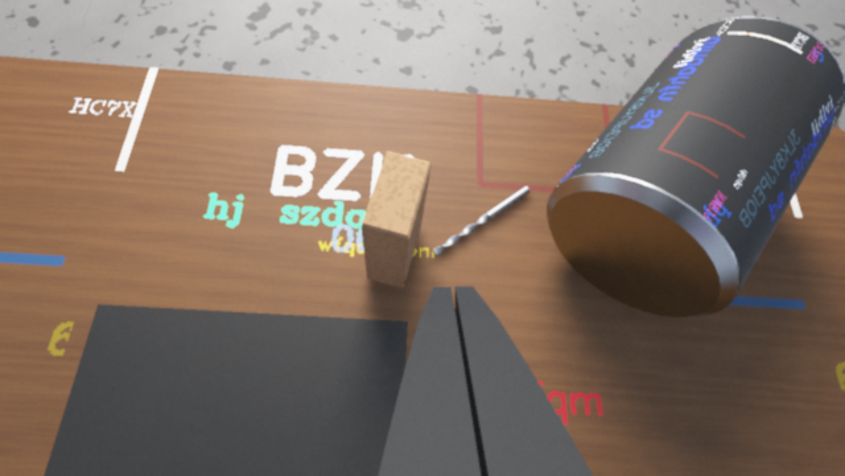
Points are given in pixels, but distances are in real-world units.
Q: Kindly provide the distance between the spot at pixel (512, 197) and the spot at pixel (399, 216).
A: 85 millimetres
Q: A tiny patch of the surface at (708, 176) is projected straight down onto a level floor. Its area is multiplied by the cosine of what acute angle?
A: 1°
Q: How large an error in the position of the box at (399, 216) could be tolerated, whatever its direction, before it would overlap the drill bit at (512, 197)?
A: 8 millimetres
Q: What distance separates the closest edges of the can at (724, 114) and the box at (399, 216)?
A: 50 millimetres
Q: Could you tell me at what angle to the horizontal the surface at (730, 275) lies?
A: 61°
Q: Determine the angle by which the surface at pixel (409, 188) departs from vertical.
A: 90°
